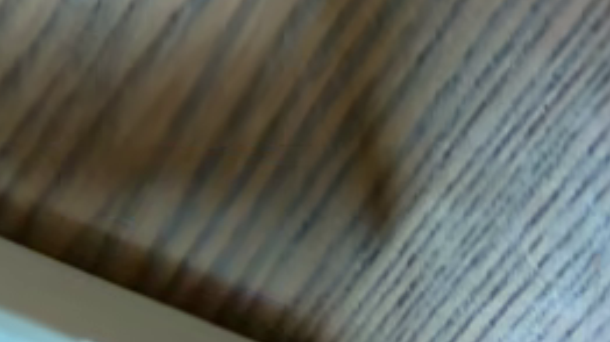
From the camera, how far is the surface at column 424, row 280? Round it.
5 inches
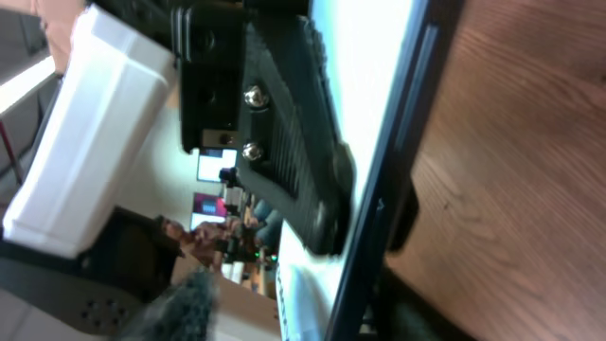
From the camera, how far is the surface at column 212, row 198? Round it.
122 inches
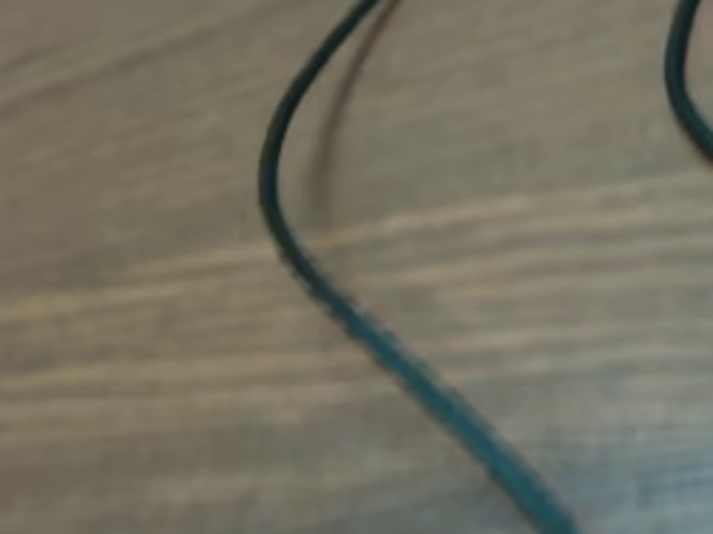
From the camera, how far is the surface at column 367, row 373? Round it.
8 inches
